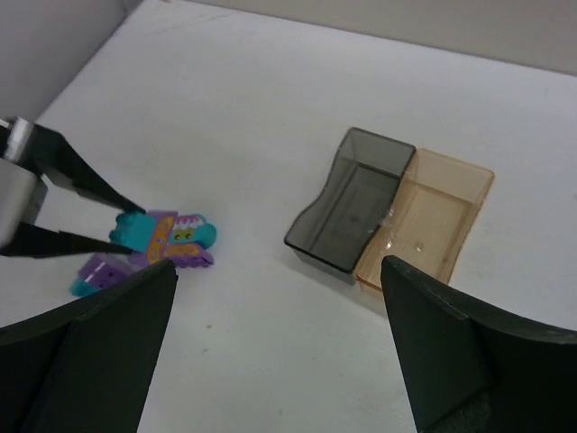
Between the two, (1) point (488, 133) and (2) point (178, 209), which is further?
(2) point (178, 209)

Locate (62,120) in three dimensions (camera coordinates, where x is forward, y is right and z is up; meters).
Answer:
(0.637, -0.411, 0.178)

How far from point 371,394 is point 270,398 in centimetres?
10.4

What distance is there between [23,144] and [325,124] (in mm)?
367

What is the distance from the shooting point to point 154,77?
626 millimetres

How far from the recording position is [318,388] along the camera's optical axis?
0.36 meters

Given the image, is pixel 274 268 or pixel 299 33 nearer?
pixel 274 268

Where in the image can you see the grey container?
[317, 251]

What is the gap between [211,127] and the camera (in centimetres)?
54.5

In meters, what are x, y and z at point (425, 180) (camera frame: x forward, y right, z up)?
(0.418, 0.160, 0.045)

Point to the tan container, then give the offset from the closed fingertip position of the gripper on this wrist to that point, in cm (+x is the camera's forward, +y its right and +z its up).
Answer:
(456, 164), offset (21.5, 17.6, 7.5)

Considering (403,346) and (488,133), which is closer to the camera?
(403,346)

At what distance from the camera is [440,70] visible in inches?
19.39

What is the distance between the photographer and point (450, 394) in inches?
3.36

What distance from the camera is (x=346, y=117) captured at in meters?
0.50

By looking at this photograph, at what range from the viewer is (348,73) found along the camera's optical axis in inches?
20.79

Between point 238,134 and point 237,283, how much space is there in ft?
0.74

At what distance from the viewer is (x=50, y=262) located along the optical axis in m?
0.51

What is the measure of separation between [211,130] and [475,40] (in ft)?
1.28
